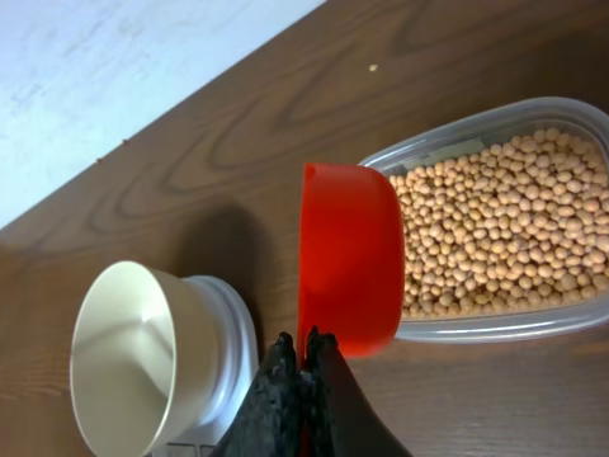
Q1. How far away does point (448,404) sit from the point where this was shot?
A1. ~11.1 inches

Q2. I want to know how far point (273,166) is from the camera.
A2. ~16.3 inches

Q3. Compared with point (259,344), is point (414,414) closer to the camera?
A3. yes

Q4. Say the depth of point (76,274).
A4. ~24.7 inches

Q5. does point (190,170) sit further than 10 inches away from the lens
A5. yes

